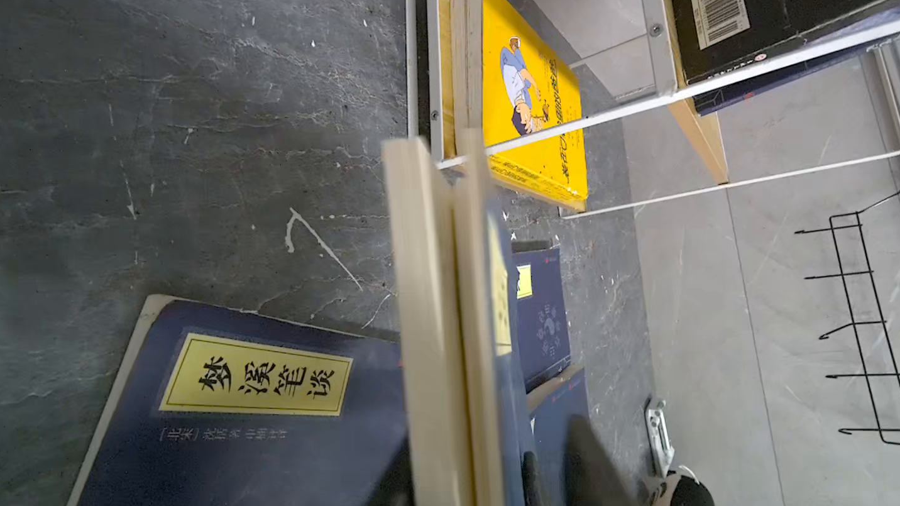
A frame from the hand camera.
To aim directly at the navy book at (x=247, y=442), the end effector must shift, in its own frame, down.
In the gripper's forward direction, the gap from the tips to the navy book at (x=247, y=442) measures 7.3 centimeters.
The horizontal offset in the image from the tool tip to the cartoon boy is 2.3 centimeters to the right.
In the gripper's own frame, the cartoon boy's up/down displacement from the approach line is 0.7 centimeters up.
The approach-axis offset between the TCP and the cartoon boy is 34.1 centimeters.
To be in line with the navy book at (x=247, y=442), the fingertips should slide 11.9 centimeters to the left.
